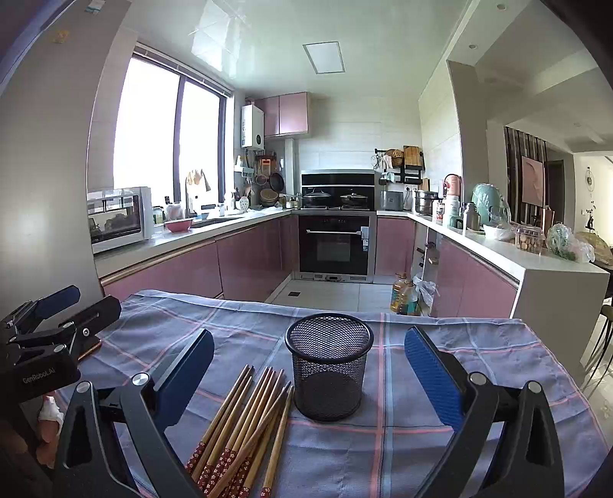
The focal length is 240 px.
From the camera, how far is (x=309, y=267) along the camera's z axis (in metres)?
2.613

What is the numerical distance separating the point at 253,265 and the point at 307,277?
1.033 m

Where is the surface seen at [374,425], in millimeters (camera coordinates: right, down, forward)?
(70, 171, 201)

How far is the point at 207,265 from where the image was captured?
44.73 inches

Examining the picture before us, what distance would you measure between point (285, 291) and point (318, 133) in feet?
6.513

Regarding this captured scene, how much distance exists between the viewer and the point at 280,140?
2732mm

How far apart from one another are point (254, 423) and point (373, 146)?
296.2 cm

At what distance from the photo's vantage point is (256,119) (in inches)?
90.21

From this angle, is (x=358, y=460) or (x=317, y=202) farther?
(x=317, y=202)

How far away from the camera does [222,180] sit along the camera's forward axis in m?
2.290

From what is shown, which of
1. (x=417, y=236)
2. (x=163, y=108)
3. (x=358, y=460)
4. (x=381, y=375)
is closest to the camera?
(x=358, y=460)

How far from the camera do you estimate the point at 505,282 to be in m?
0.522

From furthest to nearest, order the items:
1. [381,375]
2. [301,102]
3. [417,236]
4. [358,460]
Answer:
[301,102]
[417,236]
[381,375]
[358,460]

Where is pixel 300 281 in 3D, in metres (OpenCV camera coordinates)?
(-0.085, 0.185, 2.604)

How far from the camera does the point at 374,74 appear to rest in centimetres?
174.3

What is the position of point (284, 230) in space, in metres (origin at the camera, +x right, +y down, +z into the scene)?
(-0.246, -0.344, 2.343)

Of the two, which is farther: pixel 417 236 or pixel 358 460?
pixel 417 236

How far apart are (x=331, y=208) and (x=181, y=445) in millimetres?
2401

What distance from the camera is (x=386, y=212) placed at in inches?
89.30

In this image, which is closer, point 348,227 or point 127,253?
point 127,253

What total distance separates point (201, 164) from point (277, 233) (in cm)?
102.4

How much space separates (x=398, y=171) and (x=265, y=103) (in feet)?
6.056

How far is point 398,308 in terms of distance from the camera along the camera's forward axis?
1787 mm
